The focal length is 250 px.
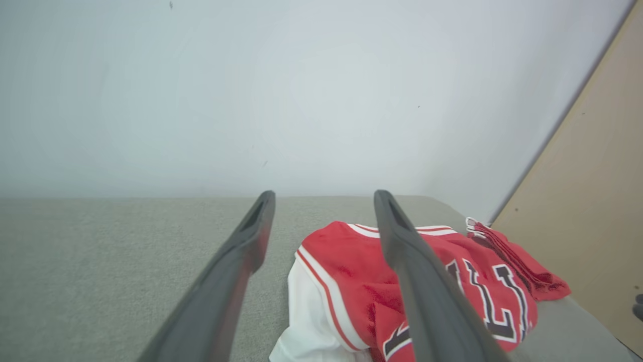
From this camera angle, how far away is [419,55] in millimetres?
578

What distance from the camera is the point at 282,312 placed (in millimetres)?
233

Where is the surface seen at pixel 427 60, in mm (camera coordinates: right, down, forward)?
(257, -323, 593)

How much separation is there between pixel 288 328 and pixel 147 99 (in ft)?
1.391

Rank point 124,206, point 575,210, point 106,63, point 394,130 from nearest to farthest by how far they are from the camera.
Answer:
point 124,206 → point 106,63 → point 394,130 → point 575,210

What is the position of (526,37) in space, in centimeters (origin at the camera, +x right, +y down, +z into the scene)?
(59.2, -44.8, 67.9)

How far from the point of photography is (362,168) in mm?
677

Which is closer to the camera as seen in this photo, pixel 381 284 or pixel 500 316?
pixel 500 316

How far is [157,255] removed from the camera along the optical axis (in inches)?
9.74

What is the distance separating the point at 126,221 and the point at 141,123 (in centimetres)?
21.9

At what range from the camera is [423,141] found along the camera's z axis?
2.370 ft

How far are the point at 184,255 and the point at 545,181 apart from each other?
4.024ft

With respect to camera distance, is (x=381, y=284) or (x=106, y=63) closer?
(x=381, y=284)

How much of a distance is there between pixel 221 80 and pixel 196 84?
43mm

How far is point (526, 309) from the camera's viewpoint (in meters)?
0.185

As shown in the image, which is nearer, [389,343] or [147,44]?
[389,343]

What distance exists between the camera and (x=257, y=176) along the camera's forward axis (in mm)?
556

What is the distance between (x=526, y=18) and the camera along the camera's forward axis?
64.4cm

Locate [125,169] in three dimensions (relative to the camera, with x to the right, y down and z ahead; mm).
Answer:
(-360, -40, 435)

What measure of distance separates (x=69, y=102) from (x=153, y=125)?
117 mm

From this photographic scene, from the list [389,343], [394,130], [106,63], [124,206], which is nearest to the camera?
[389,343]

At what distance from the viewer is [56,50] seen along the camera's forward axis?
0.321 meters

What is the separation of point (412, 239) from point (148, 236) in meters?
0.295
